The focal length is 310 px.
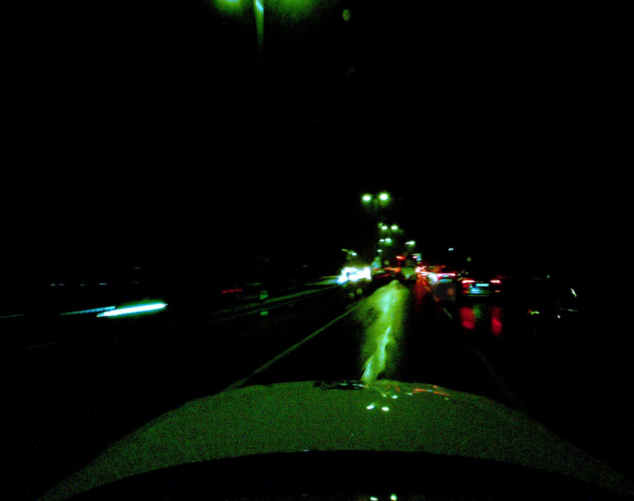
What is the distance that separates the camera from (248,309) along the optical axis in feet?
26.4

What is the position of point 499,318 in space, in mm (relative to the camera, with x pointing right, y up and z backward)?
(5384, -1987, -8771)

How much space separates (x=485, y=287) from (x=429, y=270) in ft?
93.6

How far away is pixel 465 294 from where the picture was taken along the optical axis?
14.5 meters

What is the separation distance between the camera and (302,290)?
11.5m

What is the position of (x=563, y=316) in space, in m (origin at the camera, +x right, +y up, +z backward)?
(3.44, -0.91, -4.09)

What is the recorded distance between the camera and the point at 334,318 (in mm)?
9358

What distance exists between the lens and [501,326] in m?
7.56

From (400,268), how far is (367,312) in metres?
25.1

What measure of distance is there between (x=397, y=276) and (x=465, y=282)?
2088 centimetres

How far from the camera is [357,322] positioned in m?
8.55

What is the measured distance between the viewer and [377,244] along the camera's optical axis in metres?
37.0

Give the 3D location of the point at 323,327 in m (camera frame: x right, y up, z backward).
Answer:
(0.18, -1.97, -7.98)

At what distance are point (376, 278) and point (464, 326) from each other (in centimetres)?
2642

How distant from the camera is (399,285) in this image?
34.5 metres

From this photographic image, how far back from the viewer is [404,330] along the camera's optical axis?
7.31m

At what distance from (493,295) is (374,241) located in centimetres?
2291

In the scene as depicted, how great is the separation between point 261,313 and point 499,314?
24.7 feet
